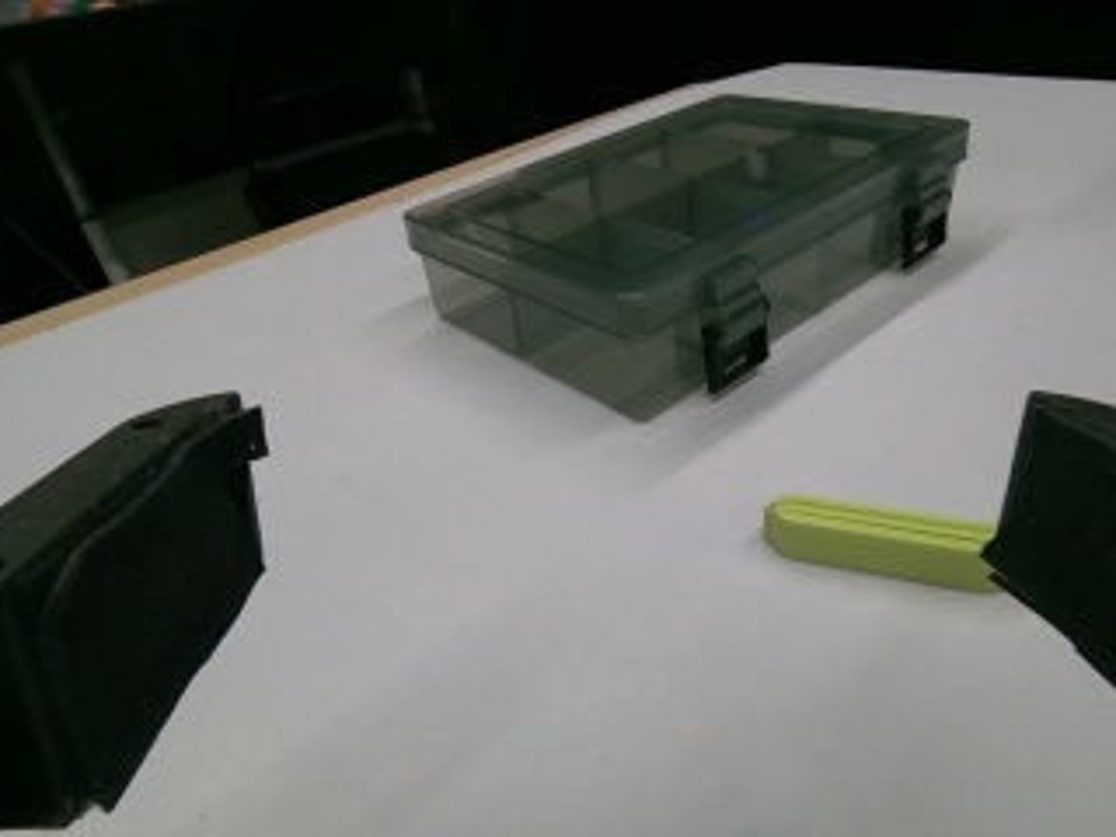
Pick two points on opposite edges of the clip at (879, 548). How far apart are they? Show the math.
Actual span: about 1.5 cm
Edge pixels: (876, 574), (885, 512)
Span in pixels = sqrt((885 - 876)^2 + (574 - 512)^2) = 63 px
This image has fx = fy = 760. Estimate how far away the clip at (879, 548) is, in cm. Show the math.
Depth = focal length * actual span / span in pixels = 760 * 1.5 / 63 = 18.1 cm
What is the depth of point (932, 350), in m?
0.258
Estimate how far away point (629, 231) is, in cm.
27.4
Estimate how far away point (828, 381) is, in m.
0.249
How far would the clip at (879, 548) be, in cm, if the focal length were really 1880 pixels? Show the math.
Depth = focal length * actual span / span in pixels = 1880 * 1.5 / 63 = 44.8 cm
